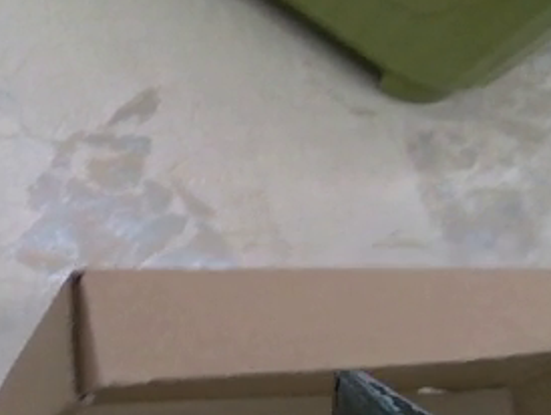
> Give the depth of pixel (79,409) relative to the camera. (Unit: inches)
7.1 in
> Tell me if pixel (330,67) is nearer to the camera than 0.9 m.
yes
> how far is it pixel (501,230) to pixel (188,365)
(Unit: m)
0.310 m
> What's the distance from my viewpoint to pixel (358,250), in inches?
15.8 in
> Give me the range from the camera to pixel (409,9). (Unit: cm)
40.0 cm
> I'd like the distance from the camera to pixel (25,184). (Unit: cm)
32.9 cm
